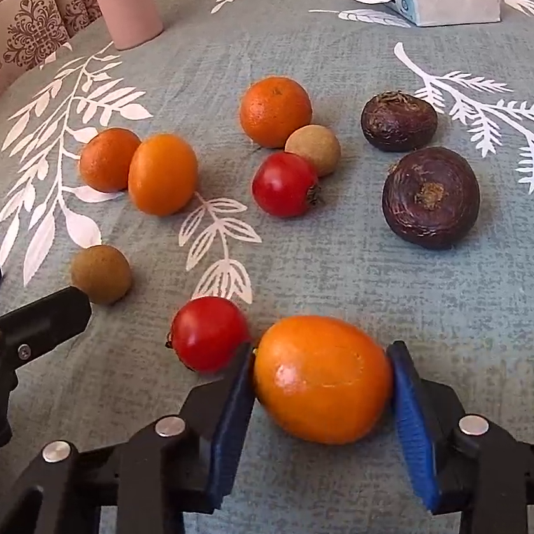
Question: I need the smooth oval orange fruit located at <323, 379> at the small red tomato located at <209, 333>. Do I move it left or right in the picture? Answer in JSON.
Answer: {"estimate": "left"}

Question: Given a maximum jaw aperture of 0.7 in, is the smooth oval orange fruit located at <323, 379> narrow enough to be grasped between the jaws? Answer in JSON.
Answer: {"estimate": false}

